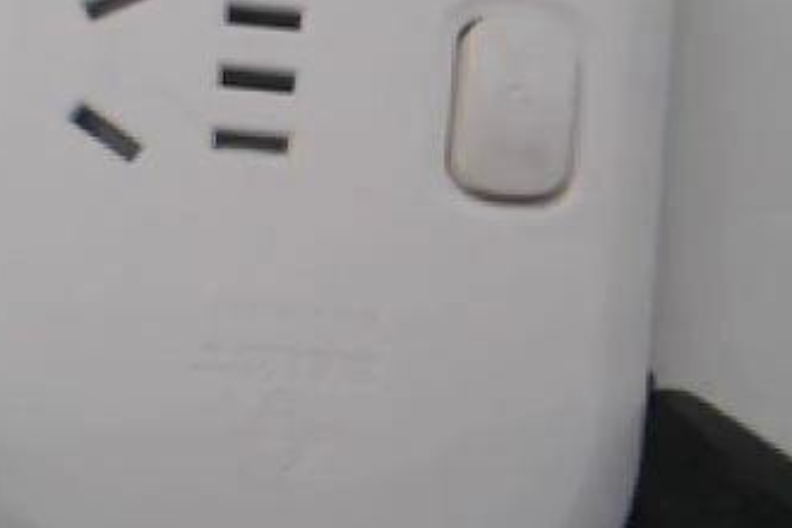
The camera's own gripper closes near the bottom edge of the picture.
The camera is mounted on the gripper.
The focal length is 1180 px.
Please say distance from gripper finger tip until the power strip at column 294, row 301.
2.5 centimetres

